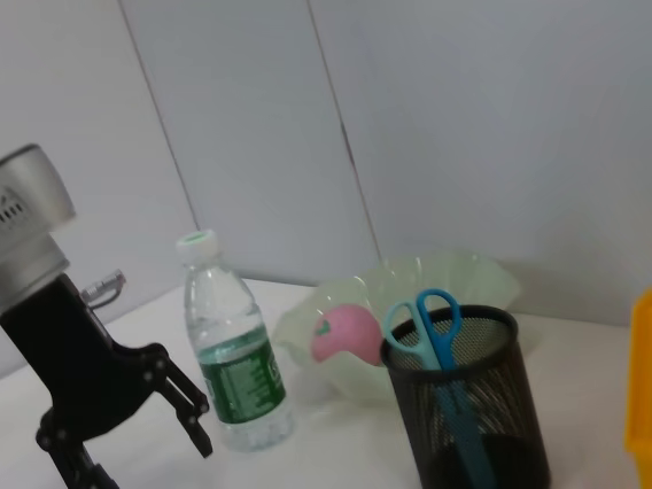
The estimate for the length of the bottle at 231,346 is 7in.
